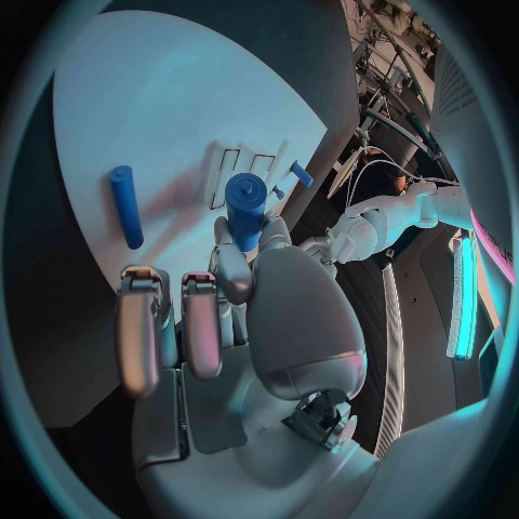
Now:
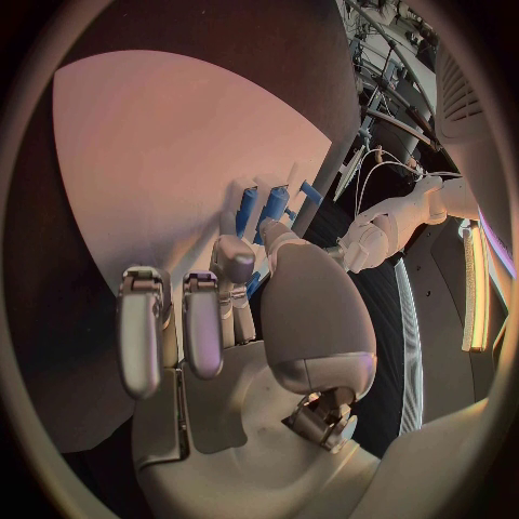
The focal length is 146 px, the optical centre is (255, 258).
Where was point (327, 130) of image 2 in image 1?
[322, 115]
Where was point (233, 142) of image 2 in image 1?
[219, 100]
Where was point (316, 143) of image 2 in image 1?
[309, 124]
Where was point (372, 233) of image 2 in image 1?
[361, 225]
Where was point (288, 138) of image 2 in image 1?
[279, 112]
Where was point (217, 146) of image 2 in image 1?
[202, 101]
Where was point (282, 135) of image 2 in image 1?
[273, 106]
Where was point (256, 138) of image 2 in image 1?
[244, 103]
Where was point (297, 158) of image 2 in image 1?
[289, 136]
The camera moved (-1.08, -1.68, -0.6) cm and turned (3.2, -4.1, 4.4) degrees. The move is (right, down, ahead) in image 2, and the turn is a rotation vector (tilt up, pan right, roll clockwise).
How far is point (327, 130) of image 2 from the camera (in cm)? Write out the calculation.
In image 1: (322, 115)
Lens distortion: too large to triangulate
Depth by eye ≈ 20.9 cm
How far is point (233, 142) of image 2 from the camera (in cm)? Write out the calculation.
In image 1: (219, 100)
Lens distortion: too large to triangulate
Depth by eye ≈ 9.4 cm
